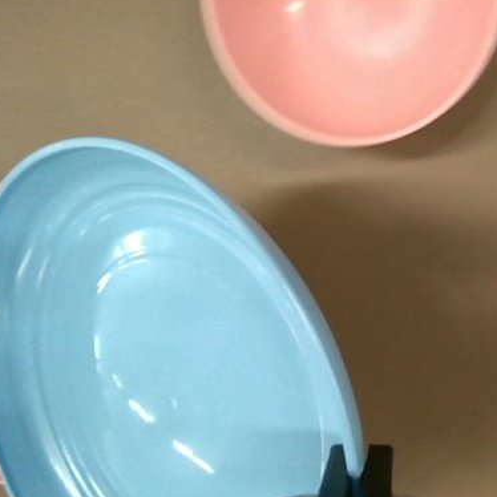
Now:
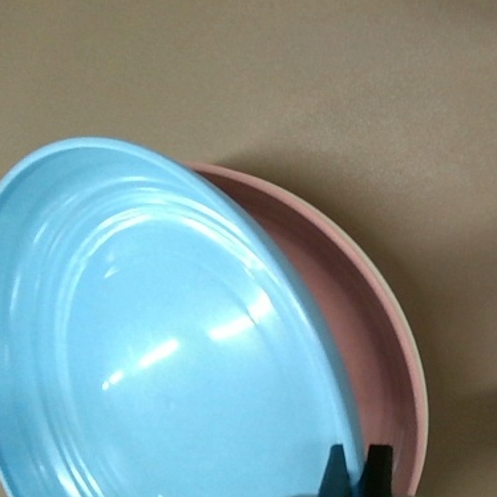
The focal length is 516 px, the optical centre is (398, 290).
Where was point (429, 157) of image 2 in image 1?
hidden
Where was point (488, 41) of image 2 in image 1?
[256, 171]
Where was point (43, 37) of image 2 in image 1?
out of view
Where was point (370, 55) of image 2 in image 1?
[180, 151]
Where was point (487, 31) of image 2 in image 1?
[256, 164]
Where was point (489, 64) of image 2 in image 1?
[254, 185]
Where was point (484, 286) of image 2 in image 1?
hidden
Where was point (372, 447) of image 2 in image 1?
on the gripper
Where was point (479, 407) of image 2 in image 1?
hidden
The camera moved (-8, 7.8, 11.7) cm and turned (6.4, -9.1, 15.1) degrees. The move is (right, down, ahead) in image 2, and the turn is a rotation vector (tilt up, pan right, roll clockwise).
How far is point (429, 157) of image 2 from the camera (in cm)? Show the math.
Same point in image 1: hidden, so can't triangulate
Depth ≈ 20.8 cm
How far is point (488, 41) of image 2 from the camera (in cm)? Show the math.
Same point in image 1: (256, 171)
Lens distortion: small
Corrected for the turn = (256, 171) rotated by (-6.4, 9.1, -15.1) degrees = (325, 261)
Disparity in y = 261 − 41 = 220 px
Pixels from centre = 261 − 290 = -29 px
Depth = (focal length × move down − pixels from centre × move ahead) / disparity = (516 × 7.8 − (-29) × 11.7) / 220 = (4024.8 − (-339.3)) / 220 = 4364.1 / 220 = 19.8 cm
